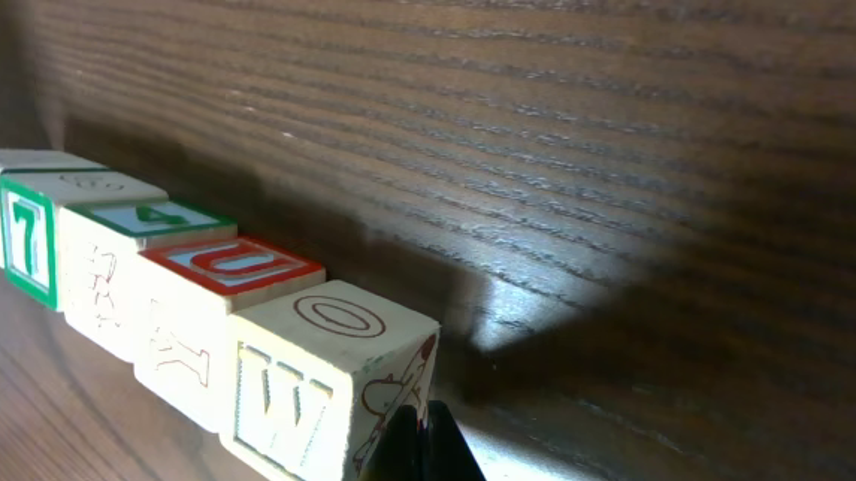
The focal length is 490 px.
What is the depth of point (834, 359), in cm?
6.8
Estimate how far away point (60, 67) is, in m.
0.15
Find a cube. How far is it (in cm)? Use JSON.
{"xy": [332, 350], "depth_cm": 7.7}
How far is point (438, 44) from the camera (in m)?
0.09
